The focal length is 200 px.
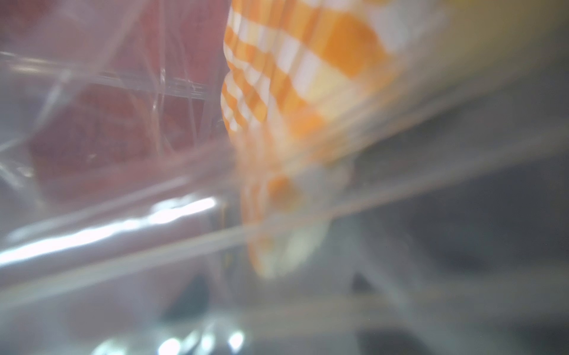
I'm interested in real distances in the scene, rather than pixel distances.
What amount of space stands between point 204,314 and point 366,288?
0.099 metres

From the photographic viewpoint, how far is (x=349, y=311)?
0.456ft

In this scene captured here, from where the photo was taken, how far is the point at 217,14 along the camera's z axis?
1.466 ft

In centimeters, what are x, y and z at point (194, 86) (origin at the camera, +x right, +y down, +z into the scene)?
(-27.8, -26.4, 63.9)

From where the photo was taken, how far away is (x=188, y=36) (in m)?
0.488

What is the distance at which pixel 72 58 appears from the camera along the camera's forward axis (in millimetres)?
489

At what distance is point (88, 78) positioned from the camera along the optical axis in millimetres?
530

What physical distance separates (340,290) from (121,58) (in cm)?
68.8

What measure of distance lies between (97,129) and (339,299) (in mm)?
677

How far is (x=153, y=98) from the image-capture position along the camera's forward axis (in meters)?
0.600

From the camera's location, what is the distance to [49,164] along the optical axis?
1.540ft

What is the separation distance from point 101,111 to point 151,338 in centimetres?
55.0

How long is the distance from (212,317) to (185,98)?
0.616 metres

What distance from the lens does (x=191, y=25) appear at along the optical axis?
465 millimetres

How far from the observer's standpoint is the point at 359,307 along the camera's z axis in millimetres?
77

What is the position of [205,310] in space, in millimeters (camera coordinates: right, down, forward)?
(-32, 53, 83)

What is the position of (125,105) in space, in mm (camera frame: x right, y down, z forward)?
(-442, -183, 565)
